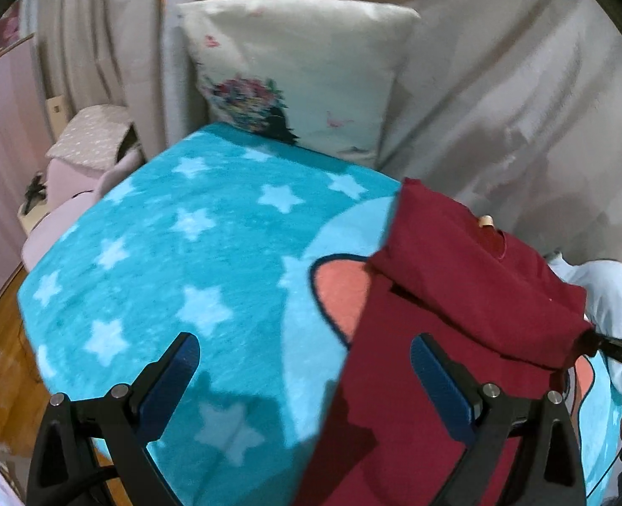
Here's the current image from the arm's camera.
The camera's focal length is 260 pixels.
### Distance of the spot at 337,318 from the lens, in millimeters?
About 243 millimeters.

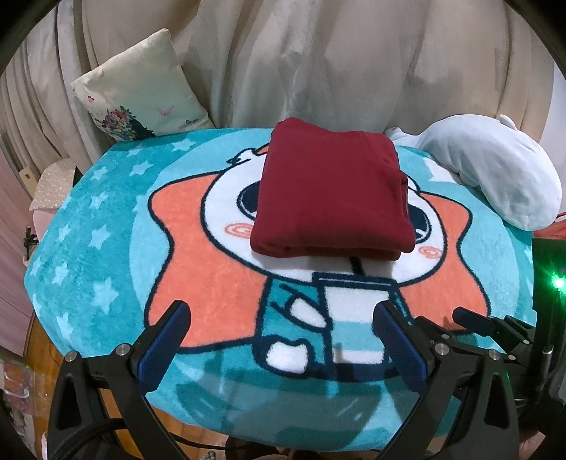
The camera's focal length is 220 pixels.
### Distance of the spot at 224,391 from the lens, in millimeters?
About 161 millimeters.

